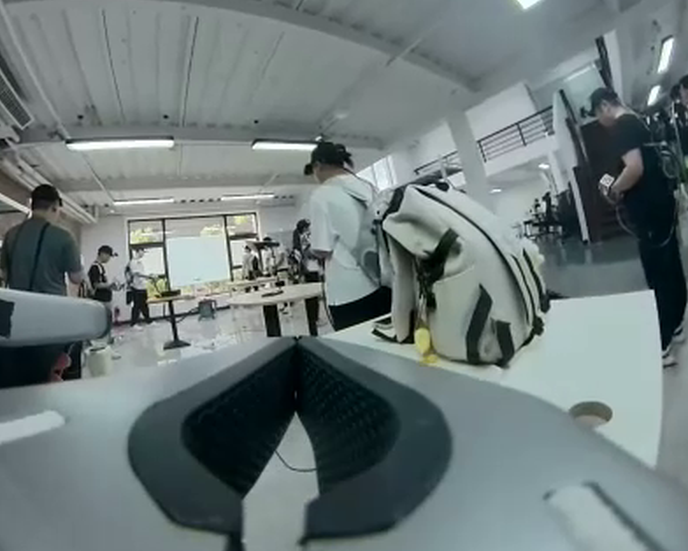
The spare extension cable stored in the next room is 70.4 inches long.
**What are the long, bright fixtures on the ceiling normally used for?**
They are normally used to light up the room.

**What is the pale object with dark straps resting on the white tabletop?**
A backpack

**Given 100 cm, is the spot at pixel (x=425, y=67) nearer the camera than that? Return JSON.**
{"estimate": false}

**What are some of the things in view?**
People, tables, a bag, windows, ceiling lights, a railing

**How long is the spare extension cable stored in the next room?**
The spare extension cable is 70.4 inches long.

